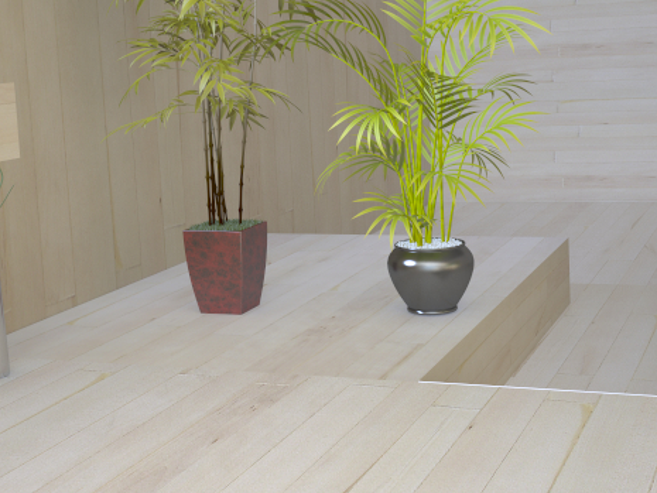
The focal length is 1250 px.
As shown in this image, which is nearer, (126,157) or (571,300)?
(126,157)

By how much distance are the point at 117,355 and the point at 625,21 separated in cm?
492

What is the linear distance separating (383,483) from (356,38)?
454cm

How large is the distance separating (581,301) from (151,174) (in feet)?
5.84

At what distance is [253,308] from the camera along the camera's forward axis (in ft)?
12.9

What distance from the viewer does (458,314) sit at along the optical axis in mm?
3743

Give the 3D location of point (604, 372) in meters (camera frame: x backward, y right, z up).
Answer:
(-4.02, 0.87, -0.40)

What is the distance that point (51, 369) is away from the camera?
3.32 m

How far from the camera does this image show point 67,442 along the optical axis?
2.71m

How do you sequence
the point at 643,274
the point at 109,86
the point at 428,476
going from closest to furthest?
the point at 428,476
the point at 109,86
the point at 643,274

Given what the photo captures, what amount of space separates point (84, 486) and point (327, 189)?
3.93m

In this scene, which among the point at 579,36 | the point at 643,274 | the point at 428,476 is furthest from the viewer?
the point at 579,36

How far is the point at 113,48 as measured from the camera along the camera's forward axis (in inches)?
169

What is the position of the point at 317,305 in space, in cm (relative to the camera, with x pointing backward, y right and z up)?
(-394, -4, -19)

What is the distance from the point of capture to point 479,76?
7813 mm

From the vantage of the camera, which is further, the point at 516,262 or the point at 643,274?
the point at 643,274

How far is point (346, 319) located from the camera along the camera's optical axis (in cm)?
374

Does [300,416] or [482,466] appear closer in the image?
[482,466]

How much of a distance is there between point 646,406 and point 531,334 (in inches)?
60.1

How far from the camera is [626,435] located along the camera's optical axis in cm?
260

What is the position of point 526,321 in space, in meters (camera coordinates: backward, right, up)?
(-4.23, 0.66, -0.25)

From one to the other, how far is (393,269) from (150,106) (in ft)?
4.35

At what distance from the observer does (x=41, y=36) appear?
388 centimetres
